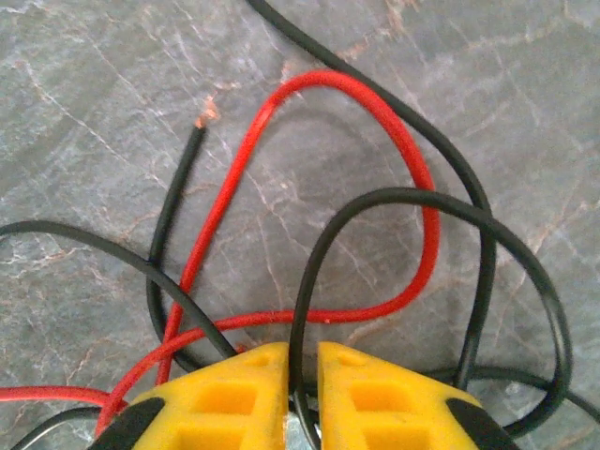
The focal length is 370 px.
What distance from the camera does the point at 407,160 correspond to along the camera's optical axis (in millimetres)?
86

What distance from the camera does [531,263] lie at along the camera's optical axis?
0.075 m

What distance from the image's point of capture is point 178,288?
0.329 ft

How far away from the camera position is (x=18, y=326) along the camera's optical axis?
109mm

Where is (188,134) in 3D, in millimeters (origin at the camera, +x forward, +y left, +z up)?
(99, 31, 24)

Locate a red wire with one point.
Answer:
[427, 216]

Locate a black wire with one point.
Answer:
[403, 192]

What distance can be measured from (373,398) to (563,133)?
7.6cm

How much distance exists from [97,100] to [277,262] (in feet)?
0.220

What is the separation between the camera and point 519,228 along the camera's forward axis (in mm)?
91

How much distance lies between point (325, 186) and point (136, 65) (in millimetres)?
61

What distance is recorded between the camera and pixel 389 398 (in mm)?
72

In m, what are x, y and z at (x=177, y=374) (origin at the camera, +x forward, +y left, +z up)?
(0.104, 0.036, -0.044)

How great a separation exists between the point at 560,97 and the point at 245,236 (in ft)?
0.280

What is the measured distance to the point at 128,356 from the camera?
0.105m

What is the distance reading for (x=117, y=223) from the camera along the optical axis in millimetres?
103

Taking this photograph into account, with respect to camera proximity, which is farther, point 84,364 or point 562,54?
point 84,364
